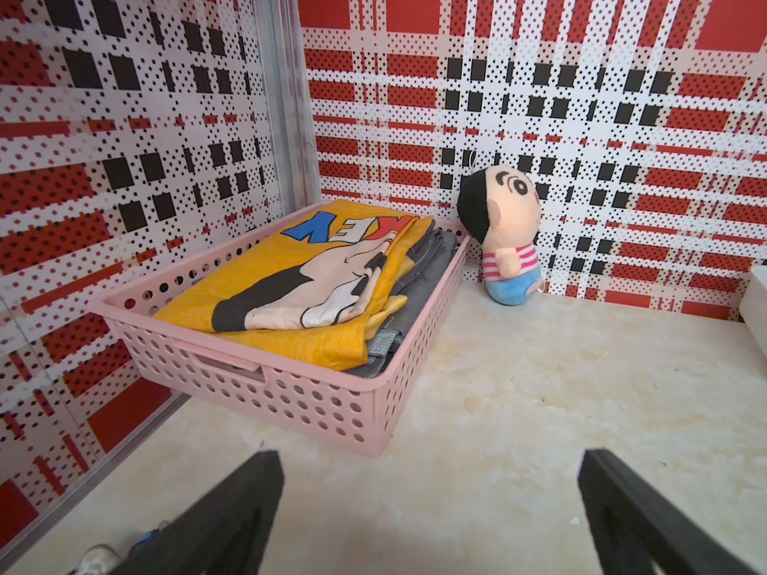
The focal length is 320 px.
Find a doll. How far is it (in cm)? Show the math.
Position in the image: (499, 200)
Opposite edges: (484, 169), (532, 293)
Size in the image = √((532 − 484)² + (293 − 169)²) = 133 px
Actual size ≈ 16.0 cm
Distance = focal length × actual size / size in the image = 320 × 16.0 / 133 = 38.5 cm
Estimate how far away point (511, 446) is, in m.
0.264
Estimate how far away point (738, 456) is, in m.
0.272
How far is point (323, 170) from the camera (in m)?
0.515
